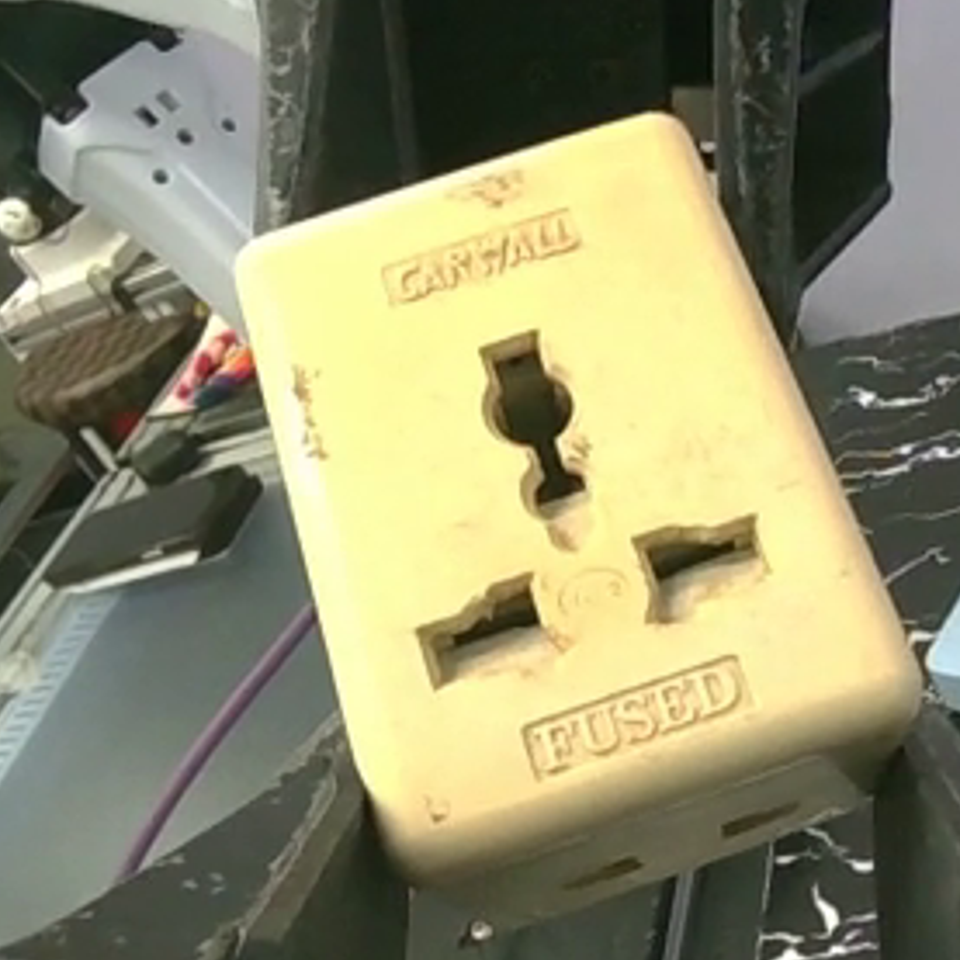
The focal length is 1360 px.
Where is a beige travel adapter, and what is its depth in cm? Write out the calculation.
Position in the image: (625, 660)
Endpoints: (315, 606), (818, 438)
Size in pixels = √((818 - 315)² + (606 - 438)²) = 530 px
Real size ≈ 5.0 cm
Depth = focal length × real size / size in pixels = 1360 × 5.0 / 530 = 12.8 cm
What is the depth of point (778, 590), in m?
0.12
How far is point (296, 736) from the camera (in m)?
0.70
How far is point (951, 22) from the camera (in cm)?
69.8
